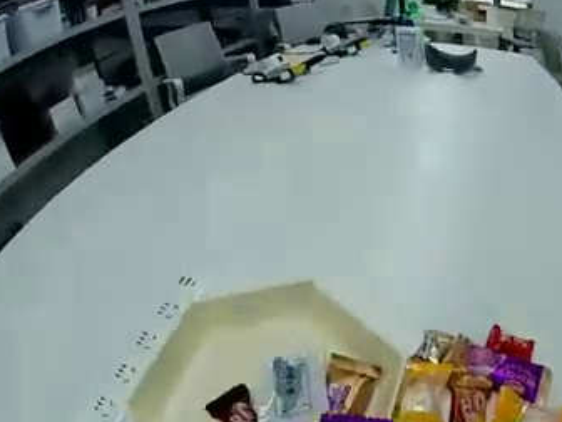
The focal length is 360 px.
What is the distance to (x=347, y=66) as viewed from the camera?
1161 millimetres

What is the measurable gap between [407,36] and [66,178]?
2.234m

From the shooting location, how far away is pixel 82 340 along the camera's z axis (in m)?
0.349

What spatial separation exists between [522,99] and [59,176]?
2546 mm

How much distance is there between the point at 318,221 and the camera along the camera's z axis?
43.0 centimetres

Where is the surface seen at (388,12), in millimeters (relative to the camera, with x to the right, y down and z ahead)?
(543, -1163, 1729)

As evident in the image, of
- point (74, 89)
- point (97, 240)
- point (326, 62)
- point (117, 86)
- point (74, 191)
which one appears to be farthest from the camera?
point (117, 86)

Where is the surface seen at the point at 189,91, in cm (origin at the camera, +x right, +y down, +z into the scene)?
(-65.1, -84.0, 231.5)

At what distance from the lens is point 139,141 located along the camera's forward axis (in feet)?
2.945

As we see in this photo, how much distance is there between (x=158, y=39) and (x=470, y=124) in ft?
7.215

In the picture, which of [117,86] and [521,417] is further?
[117,86]

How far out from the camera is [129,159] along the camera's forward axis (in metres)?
0.794

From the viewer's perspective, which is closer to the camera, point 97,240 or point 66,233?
point 97,240

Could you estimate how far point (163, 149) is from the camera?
2.563 feet

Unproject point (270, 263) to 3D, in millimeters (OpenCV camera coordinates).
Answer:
(-12, 57, 386)

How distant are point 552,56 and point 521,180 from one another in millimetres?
1649

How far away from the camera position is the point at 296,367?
254mm

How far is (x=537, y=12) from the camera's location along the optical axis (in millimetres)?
3298

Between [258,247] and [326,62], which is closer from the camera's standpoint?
[258,247]

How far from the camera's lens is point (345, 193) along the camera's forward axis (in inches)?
18.60

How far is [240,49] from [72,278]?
9.726 feet

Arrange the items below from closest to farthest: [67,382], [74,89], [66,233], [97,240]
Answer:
[67,382] < [97,240] < [66,233] < [74,89]

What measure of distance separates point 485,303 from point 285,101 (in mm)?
735
